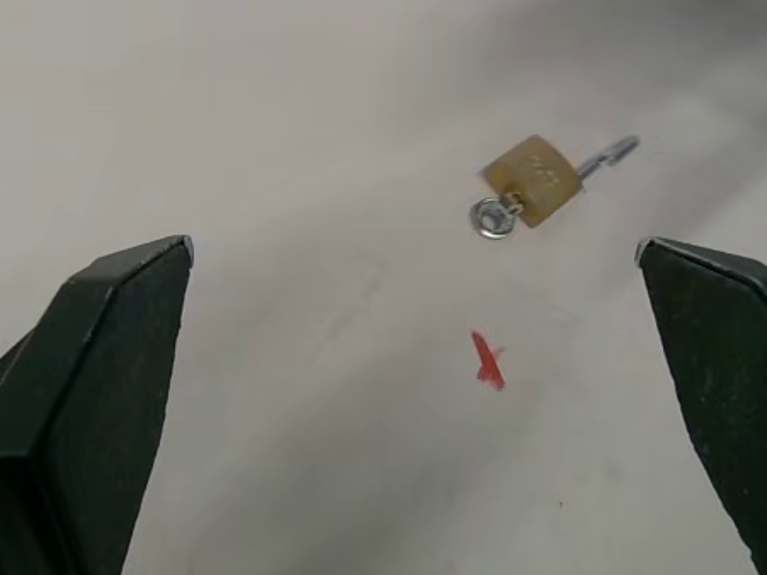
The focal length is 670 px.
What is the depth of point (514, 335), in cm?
17.6
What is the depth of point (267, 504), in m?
0.126
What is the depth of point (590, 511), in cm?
15.2
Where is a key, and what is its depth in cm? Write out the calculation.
Location: (533, 181)
Endpoints: (524, 141), (568, 199)
Size in pixels = √((568 - 524)² + (199 - 141)²) = 73 px
Physical size ≈ 2.3 cm
Distance = focal length · physical size / size in pixels = 670 · 2.3 / 73 = 21.1 cm
